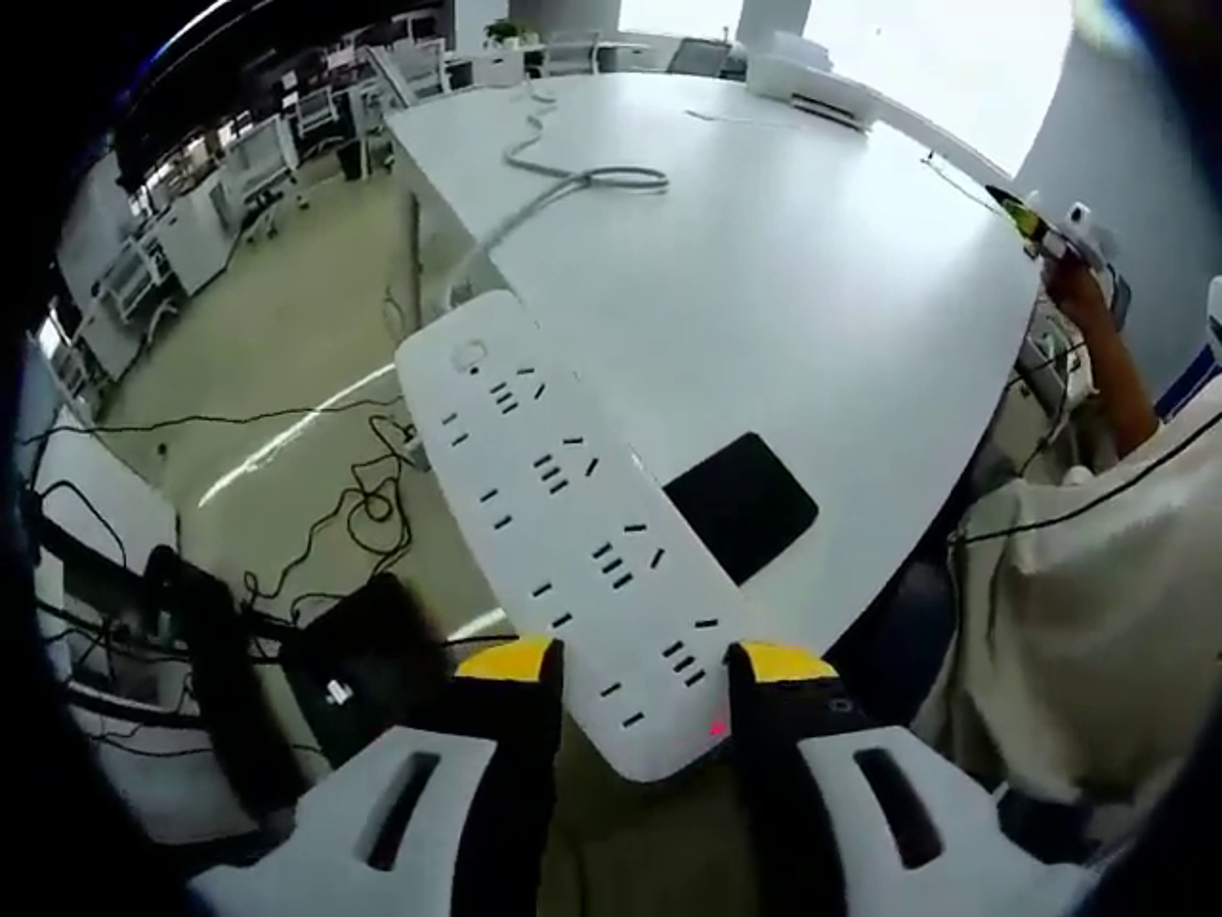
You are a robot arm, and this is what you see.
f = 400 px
**I'm curious how wide the white power strip is. Use centimetres.**
Somewhere near 7.1 centimeters.

**distance the flat black rectangle located at (741, 505) and the white table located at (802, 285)
Use centimetres.**
Approximately 17.7 centimeters.

**From the camera, how far is the flat black rectangle? Use centimetres.**
Around 16.4 centimeters.

